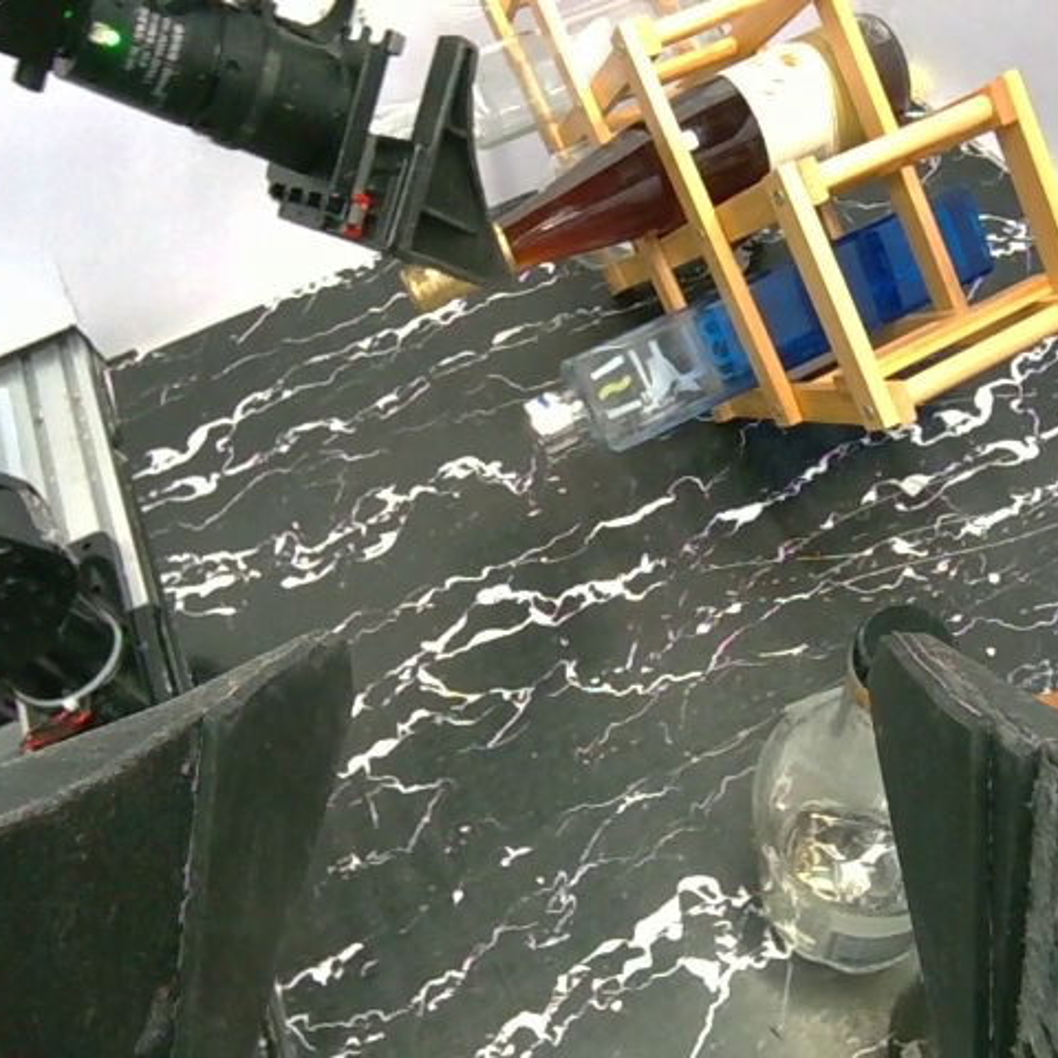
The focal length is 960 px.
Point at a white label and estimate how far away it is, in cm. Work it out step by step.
Pixel: (781, 78)
Endpoints: (759, 122), (832, 85)
Size in pixels = √((832 − 759)² + (122 − 85)²) = 82 px
Physical size ≈ 4.9 cm
Distance = focal length × physical size ÷ size in pixels = 960 × 4.9 ÷ 82 = 57.4 cm
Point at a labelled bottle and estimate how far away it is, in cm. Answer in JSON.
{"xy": [664, 373], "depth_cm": 56.2}
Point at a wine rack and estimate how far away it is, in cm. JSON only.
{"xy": [962, 336], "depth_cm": 46.3}
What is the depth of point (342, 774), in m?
0.532
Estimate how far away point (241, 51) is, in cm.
38.7
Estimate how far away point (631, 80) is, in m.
0.502
